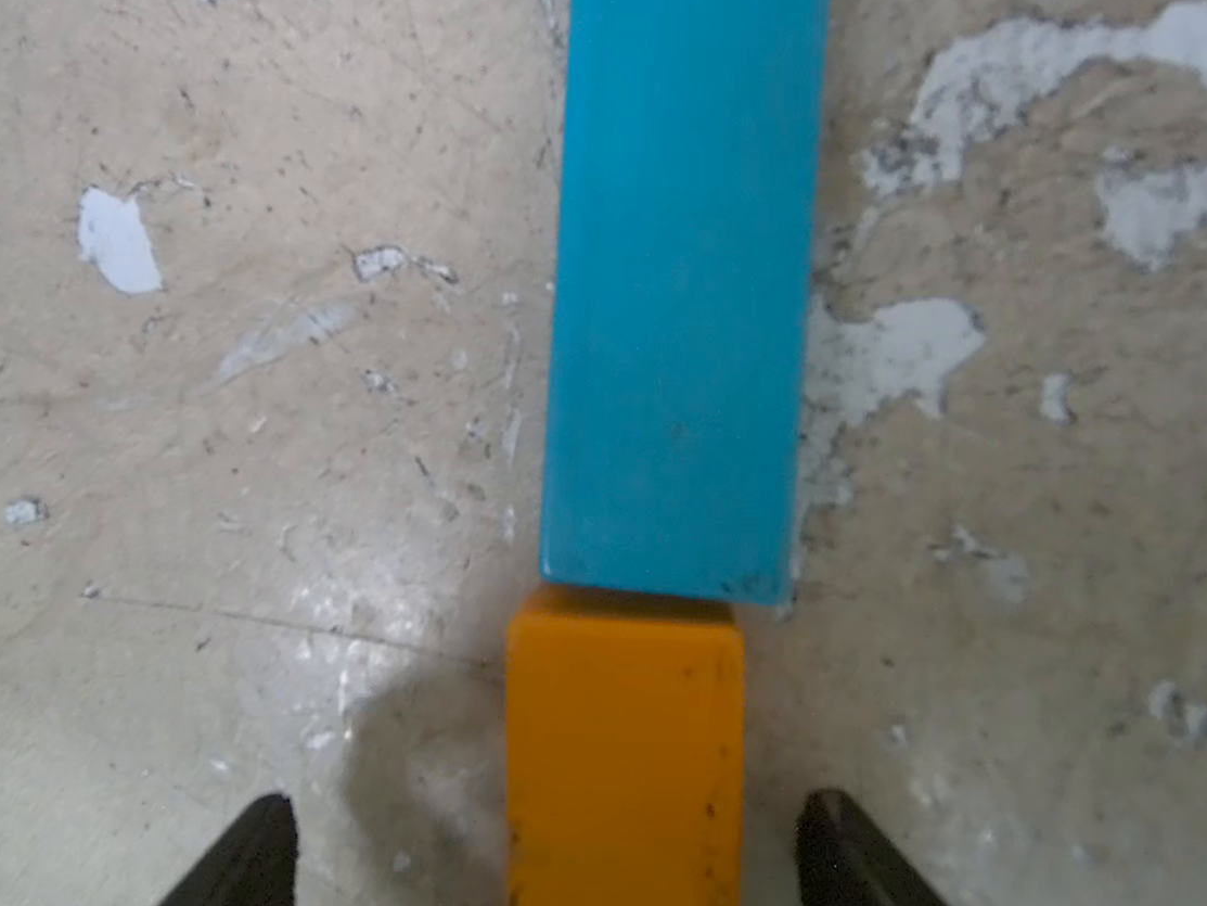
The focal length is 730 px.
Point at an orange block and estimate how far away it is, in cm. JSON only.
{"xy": [625, 843], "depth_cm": 8.8}
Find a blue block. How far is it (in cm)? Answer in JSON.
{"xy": [684, 219], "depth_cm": 8.5}
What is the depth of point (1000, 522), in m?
0.09
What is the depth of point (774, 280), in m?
0.08
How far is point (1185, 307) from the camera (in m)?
0.09
